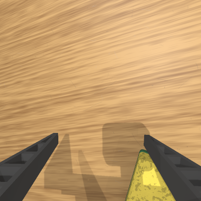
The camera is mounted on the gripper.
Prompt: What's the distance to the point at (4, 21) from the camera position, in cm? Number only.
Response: 20.0

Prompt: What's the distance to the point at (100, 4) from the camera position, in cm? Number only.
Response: 15.8

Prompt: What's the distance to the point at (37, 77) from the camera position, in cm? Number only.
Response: 19.0

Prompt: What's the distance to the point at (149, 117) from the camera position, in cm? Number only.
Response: 15.0

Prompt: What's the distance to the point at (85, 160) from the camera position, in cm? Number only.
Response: 17.6

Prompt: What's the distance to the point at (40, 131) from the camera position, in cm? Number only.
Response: 19.4

